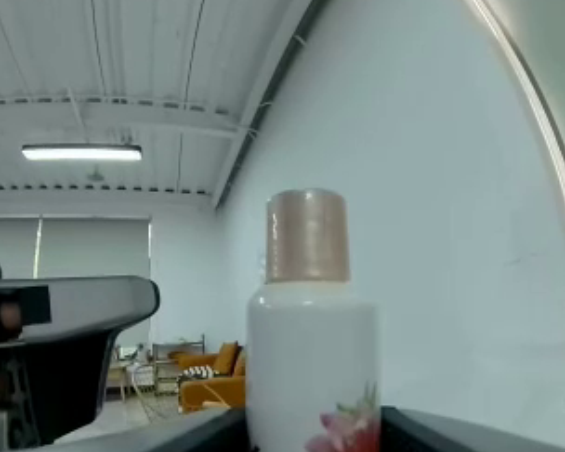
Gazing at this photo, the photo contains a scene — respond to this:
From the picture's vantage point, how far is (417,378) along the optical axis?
738 mm

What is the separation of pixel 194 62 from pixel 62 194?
10.658ft

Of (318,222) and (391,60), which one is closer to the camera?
(318,222)

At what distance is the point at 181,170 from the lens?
376.1cm

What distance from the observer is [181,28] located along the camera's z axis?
5.992 feet

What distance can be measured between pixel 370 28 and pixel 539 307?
1.291 meters

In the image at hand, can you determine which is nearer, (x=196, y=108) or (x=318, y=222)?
(x=318, y=222)

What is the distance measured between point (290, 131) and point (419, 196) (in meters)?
1.303

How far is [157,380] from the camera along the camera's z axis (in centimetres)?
328.3

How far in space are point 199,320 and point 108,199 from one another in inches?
91.77

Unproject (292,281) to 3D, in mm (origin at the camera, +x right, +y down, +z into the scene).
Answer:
(3, 17, 85)

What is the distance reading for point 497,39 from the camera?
0.620 meters

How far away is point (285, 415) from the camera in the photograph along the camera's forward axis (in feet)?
0.233

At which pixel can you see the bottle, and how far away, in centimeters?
[313, 428], 6.7 centimeters

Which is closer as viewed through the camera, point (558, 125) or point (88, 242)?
point (558, 125)

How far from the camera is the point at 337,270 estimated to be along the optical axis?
0.086m

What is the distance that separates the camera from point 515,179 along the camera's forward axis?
53.4 cm

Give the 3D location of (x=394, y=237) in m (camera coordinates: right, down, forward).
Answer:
(0.388, 0.033, 0.920)
